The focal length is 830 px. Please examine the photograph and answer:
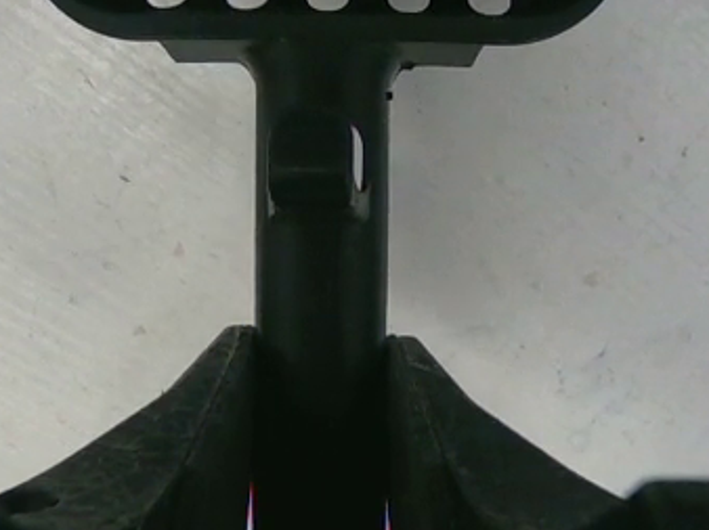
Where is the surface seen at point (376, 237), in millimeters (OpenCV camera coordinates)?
(4, -4, 134)

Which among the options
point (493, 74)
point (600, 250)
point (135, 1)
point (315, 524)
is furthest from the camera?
point (600, 250)

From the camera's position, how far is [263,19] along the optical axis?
0.429ft

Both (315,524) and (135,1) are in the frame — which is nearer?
(315,524)

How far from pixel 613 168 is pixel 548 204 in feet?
0.06

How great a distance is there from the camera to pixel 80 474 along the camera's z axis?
8.2cm

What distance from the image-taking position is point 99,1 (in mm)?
139

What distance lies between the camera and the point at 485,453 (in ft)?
0.30

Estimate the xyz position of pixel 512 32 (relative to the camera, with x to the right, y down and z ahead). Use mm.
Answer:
(25, -37, 132)

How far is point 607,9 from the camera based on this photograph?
0.619 ft

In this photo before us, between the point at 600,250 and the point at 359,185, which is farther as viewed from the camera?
the point at 600,250

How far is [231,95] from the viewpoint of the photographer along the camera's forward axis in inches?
7.69

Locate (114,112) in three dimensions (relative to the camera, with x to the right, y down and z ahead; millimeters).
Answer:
(-58, -37, 197)

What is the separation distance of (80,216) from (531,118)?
11.5 cm

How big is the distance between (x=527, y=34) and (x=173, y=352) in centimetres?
13.7

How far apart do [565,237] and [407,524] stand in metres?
0.13

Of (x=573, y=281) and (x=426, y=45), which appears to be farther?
(x=573, y=281)

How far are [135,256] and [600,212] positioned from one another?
0.12 metres

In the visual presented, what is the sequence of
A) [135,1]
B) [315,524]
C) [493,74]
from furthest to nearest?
[493,74] → [135,1] → [315,524]

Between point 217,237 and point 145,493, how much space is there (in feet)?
0.46

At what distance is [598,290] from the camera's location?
0.725 ft

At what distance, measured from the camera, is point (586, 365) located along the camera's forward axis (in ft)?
0.76

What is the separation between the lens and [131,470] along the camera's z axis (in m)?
0.08
